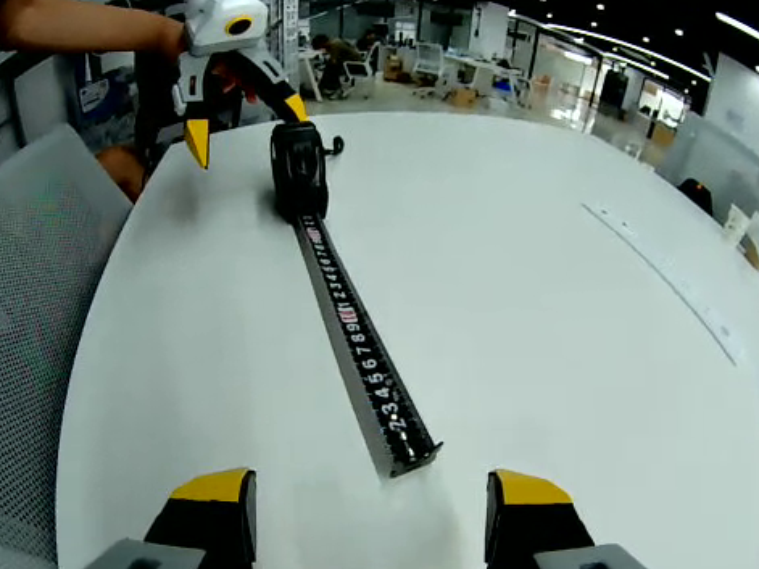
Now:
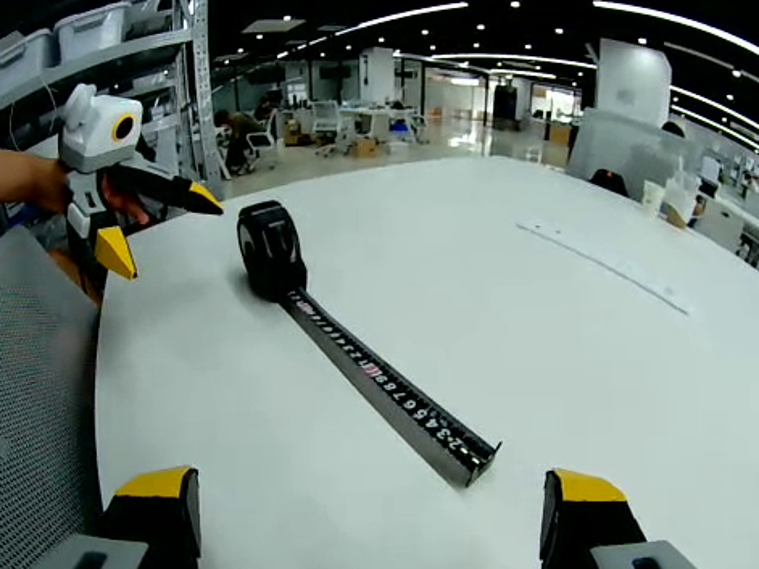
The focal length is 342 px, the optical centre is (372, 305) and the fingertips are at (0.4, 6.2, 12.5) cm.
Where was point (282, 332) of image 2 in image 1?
[285, 255]
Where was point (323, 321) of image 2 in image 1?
[324, 252]
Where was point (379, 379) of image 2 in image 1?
[350, 327]
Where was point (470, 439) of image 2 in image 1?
[414, 425]
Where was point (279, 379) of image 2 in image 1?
[259, 301]
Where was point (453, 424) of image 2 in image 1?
[405, 401]
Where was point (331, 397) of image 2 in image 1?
[303, 334]
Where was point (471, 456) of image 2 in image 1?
[408, 446]
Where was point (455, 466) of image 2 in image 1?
[385, 452]
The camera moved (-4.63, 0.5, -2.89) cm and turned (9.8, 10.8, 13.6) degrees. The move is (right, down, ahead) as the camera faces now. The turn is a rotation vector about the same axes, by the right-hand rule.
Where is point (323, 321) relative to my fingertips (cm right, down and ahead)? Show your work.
Match in image 1: (324, 252)
Lens distortion: small
Without the rotation = (324, 252) rotated by (-9.8, -10.8, -13.6) degrees = (252, 331)
Parallax in x = 252 - 323 = -71 px
Pixels from centre = 252 - 372 = -120 px
Depth = (focal length · move right - pixels from centre · move ahead) / parallax = (342 · (-4.63) - (-120) · (-2.89)) / (-71) = (-1583.46 - 346.8) / (-71) = -1930.26 / (-71) = 27.2 cm
Right of the camera = (x - centre x) · depth / focal length = (323 - 372) · 27.2 / 342 = -3.9 cm
Down from the camera = (y - centre y) · depth / focal length = (321 - 305) · 27.2 / 342 = 1.3 cm
From the fingertips = (right, down, depth) - fingertips = (-3.9, 1.3, 27.2) - (0.4, 6.2, 12.5) = (-4.3, -4.9, 14.7) cm
Is that point where the fingertips would close? no
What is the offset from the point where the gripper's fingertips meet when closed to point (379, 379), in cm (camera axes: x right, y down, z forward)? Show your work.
Match in image 1: (350, 327)
Lens distortion: small
Without the rotation = (350, 327) rotated by (-9.8, -10.8, -13.6) degrees = (296, 401)
Parallax in x = 296 - 379 = -83 px
Pixels from centre = 296 - 372 = -76 px
Depth = (focal length · move right - pixels from centre · move ahead) / parallax = (342 · (-4.63) - (-76) · (-2.89)) / (-83) = (-1583.46 - 219.64) / (-83) = -1803.1 / (-83) = 21.7 cm
Right of the camera = (x - centre x) · depth / focal length = (379 - 372) · 21.7 / 342 = 0.4 cm
Down from the camera = (y - centre y) · depth / focal length = (379 - 305) · 21.7 / 342 = 4.7 cm
From the fingertips = (right, down, depth) - fingertips = (0.4, 4.7, 21.7) - (0.4, 6.2, 12.5) = (0.0, -1.5, 9.2) cm
Is that point where the fingertips would close? no
